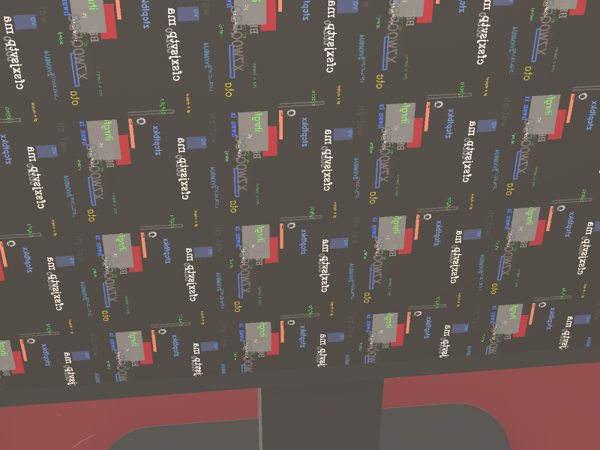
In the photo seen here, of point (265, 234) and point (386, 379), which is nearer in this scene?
point (265, 234)

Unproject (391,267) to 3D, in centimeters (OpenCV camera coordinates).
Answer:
(3.6, 1.7, 47.7)

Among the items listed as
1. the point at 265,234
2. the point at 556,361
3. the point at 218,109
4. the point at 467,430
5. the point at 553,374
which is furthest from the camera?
the point at 553,374

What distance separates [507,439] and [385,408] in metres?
0.07

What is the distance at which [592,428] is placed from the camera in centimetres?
67.2

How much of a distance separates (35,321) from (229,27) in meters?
0.15

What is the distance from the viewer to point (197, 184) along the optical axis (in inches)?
17.30

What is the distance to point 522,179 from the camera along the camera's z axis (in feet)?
1.49

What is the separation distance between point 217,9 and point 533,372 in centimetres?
38.5

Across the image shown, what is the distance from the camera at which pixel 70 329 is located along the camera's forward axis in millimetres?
481

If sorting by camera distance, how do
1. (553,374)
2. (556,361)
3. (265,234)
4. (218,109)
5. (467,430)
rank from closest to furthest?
1. (218,109)
2. (265,234)
3. (556,361)
4. (467,430)
5. (553,374)

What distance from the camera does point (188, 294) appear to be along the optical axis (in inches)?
18.71

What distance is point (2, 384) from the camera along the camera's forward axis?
498mm

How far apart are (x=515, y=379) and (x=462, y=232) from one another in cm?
25.4

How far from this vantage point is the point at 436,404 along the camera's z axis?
67.2cm

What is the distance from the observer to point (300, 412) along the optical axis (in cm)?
54.5

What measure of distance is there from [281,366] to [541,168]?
140 millimetres

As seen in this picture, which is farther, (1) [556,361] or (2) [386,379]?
(2) [386,379]

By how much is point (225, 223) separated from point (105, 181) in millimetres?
49

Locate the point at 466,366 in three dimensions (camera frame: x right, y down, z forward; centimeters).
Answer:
(7.2, 6.1, 52.1)

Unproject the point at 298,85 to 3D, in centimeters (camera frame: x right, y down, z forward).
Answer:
(0.0, -4.8, 41.5)

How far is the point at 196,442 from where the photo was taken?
0.65 meters
